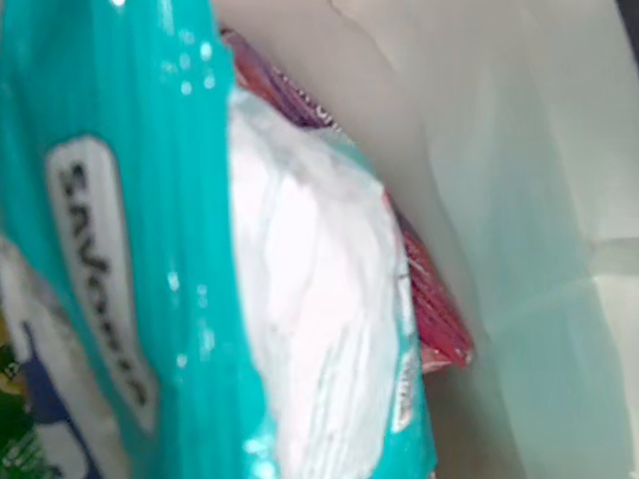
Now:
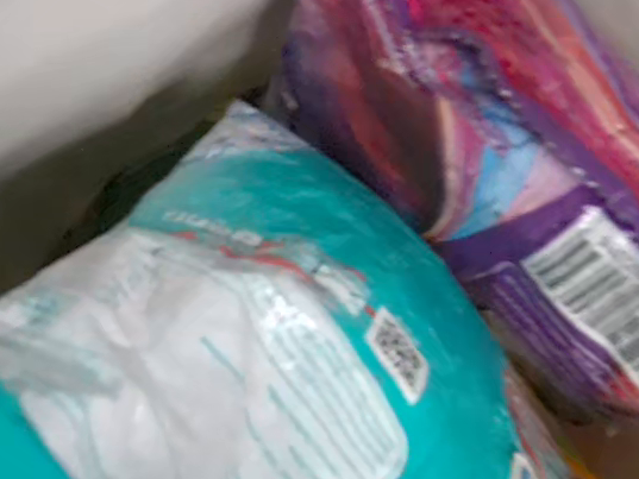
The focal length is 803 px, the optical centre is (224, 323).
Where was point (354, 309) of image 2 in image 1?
moved
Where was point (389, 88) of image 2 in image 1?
hidden
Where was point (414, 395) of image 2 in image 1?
moved
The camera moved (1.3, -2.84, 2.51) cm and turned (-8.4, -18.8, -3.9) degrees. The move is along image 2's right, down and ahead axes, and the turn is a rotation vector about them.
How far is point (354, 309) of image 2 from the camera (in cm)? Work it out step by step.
In image 1: it moved, so can't triangulate
Depth ≈ 11.2 cm
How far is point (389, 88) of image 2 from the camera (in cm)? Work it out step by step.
In image 1: hidden, so can't triangulate
Depth ≈ 15.3 cm
